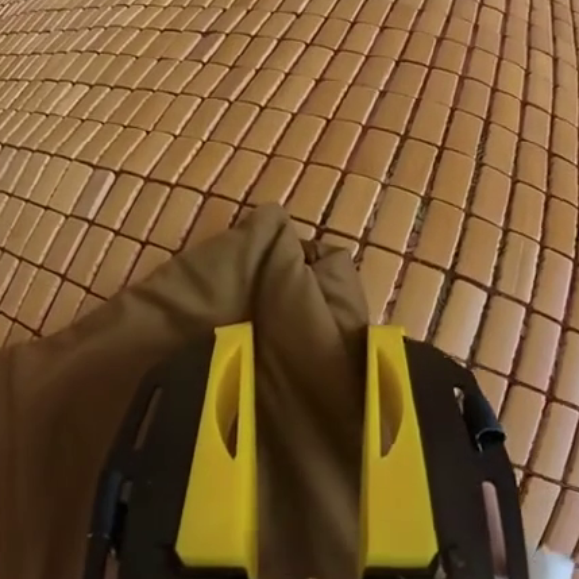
how far between the surface at (145,509) and the surface at (220,23)
[inches] Round it.
Answer:
13 inches
What's the distance to the surface at (323,119) from the camera position? [inches] Round it.
Answer:
8 inches
Distance between the surface at (323,119) and the surface at (235,66) please
[inches] Round it.
Answer:
3 inches
How far does the surface at (220,23) lie from the point of view of this shot? [inches] Round it.
Answer:
10 inches
I'm wondering how far the surface at (108,42) is from the surface at (389,482). [inches] Round it.
Answer:
15 inches
How much greater is the camera distance to the surface at (108,42) than to the surface at (145,509)? [inches] Round it.
Answer:
8 inches
